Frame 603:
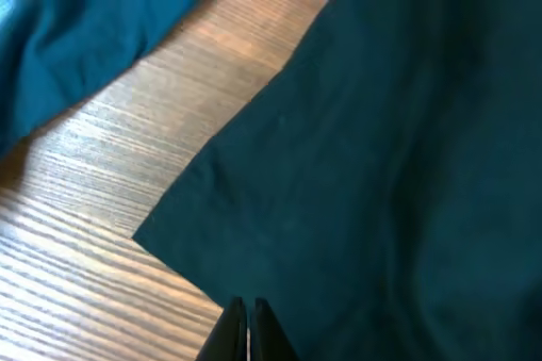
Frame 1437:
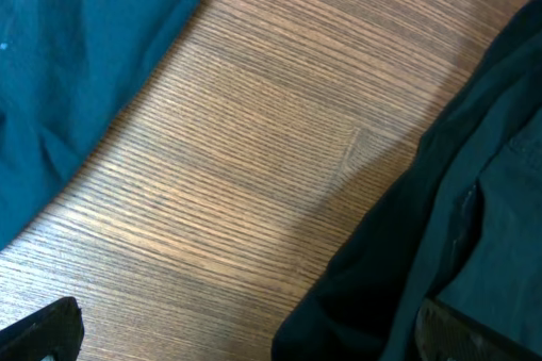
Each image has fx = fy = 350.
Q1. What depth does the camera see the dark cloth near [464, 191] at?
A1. ~0.174 m.

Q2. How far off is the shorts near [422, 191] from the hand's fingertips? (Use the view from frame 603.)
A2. ~0.176 m.

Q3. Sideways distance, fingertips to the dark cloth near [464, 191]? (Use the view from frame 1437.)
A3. 0.109 m to the right.

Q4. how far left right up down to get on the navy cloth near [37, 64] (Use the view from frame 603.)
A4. 0.106 m to the left, 0.055 m up.

